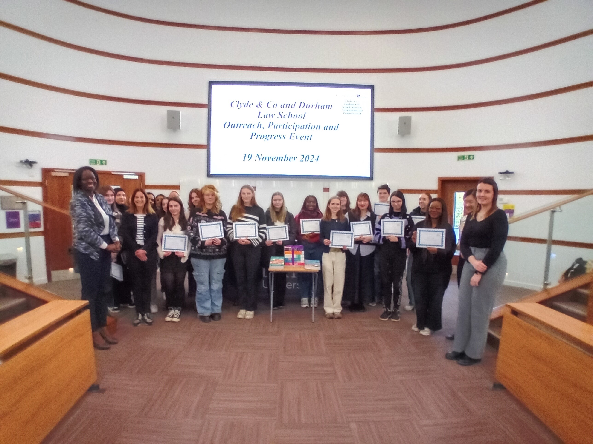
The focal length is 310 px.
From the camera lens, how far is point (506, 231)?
95.3 inches

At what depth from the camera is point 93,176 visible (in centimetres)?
269

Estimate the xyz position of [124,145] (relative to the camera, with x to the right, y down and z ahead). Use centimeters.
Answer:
(-325, -145, 580)

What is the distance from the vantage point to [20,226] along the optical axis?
10.3ft

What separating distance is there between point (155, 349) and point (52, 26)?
5.68 meters

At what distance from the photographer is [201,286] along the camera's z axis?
352 cm

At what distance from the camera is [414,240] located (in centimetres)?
326

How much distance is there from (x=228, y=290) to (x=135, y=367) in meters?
1.76

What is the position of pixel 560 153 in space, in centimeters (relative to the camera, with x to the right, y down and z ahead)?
(424, -110, 493)

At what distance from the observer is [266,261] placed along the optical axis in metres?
4.00

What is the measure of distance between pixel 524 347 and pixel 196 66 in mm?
6461

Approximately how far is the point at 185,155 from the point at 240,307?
3510 millimetres

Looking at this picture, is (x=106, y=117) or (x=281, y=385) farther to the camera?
(x=106, y=117)

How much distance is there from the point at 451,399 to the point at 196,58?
21.5ft

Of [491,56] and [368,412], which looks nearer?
[368,412]

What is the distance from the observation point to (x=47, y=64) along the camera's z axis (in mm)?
5090

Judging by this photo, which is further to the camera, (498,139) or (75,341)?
(498,139)

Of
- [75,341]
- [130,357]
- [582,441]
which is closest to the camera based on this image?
[582,441]

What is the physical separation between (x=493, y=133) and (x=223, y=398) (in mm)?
6082

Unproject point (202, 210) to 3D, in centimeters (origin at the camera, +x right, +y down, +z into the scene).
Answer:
(-105, -13, 346)

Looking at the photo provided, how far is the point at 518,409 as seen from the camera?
212 centimetres

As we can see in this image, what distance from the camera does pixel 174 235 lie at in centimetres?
339

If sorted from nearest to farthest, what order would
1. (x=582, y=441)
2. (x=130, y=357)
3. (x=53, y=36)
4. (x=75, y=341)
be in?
(x=582, y=441), (x=75, y=341), (x=130, y=357), (x=53, y=36)
